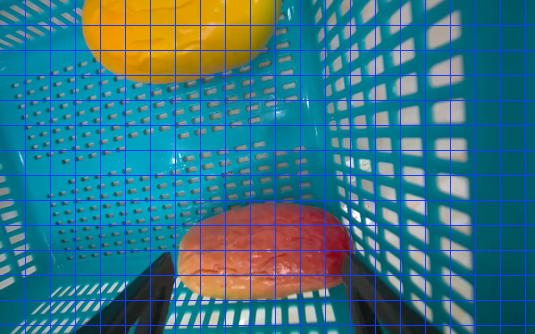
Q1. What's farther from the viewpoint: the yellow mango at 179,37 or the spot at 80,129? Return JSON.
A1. {"estimate": "spot at 80,129"}

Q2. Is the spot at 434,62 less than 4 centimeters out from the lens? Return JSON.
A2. {"estimate": false}

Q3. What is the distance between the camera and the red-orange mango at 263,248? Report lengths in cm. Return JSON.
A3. {"estimate_cm": 10.7}

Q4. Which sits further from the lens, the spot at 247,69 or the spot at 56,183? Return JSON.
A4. {"estimate": "spot at 56,183"}

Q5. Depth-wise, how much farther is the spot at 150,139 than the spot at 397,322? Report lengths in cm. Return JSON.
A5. {"estimate_cm": 9.8}

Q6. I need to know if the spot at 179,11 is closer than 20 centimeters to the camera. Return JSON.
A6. {"estimate": true}

